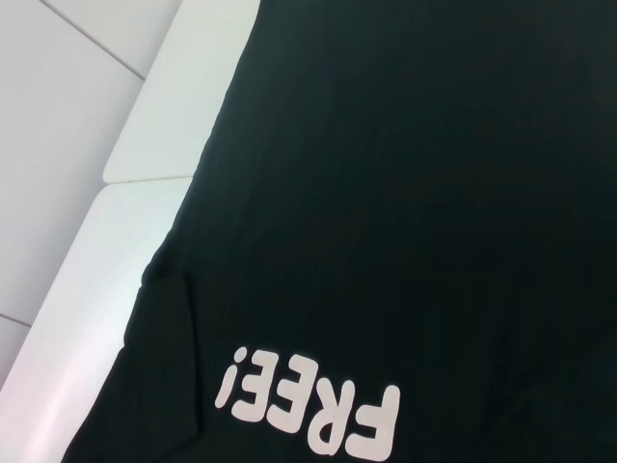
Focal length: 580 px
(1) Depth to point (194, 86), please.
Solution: 77.1 centimetres
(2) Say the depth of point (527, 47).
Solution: 43.9 centimetres
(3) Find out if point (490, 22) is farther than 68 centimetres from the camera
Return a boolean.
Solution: false
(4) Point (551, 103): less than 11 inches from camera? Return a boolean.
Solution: false
